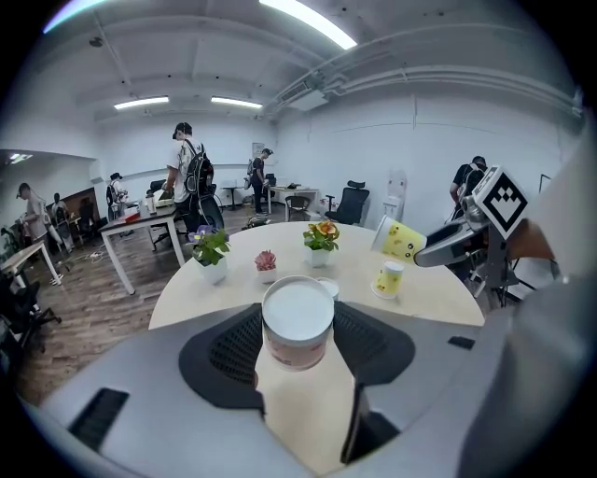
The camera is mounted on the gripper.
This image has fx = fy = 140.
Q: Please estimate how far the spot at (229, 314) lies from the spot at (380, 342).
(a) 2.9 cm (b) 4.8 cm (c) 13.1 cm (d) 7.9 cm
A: (d)
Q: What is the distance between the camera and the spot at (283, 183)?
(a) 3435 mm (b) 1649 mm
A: (a)
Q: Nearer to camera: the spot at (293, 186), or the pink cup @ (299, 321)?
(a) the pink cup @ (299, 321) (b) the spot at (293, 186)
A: (a)
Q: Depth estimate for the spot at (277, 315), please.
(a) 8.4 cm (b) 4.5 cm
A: (a)
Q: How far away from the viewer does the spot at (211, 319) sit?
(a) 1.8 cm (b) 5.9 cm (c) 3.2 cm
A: (b)
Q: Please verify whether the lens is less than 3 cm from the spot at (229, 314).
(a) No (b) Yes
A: (a)
